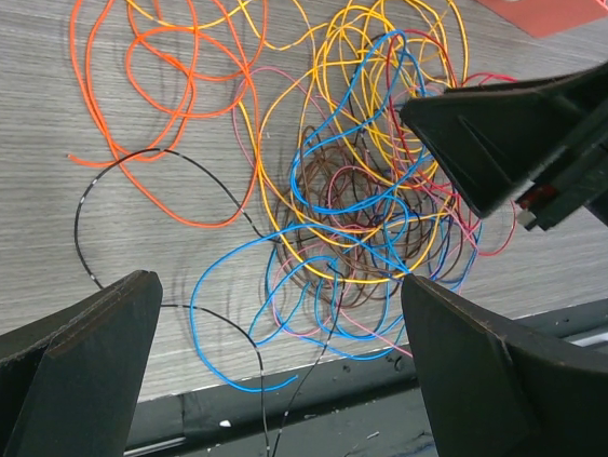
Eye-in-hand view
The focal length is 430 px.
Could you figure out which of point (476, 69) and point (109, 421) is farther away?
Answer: point (476, 69)
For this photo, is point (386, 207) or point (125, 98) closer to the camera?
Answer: point (125, 98)
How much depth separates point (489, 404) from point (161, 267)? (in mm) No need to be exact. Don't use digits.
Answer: one hundred eighty millimetres
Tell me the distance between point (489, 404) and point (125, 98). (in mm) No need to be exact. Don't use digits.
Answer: two hundred forty-nine millimetres
